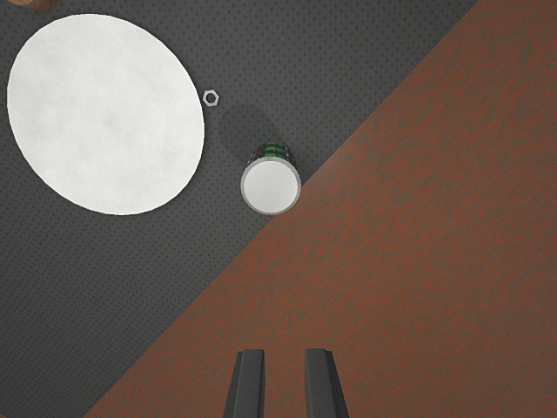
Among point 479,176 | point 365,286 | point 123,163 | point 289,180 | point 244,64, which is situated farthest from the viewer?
point 365,286

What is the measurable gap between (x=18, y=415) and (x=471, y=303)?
5.680 feet

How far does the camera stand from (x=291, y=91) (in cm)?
44.3

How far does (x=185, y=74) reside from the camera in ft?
1.384

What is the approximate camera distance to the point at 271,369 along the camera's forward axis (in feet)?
5.715

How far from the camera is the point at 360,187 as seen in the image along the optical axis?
1.421m

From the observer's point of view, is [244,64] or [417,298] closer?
[244,64]

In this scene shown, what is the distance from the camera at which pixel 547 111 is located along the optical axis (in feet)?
4.328

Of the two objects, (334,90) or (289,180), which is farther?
(334,90)

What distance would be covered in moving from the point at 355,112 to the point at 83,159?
0.384 m

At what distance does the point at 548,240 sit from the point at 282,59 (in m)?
1.655

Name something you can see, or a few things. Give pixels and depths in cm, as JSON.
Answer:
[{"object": "plate", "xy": [105, 114], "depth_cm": 44.9}, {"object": "nut", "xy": [206, 99], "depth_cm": 43.9}, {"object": "can", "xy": [271, 179], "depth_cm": 35.7}]

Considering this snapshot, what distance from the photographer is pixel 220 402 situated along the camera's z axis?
181.6cm

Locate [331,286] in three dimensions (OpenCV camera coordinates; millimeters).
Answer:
(250, 370, 1580)

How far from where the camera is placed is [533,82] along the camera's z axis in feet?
4.214

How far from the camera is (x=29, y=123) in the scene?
44.5cm

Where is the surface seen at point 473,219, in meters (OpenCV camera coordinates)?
(0.863, 0.048, 1.469)

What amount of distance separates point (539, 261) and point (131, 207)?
1.784m
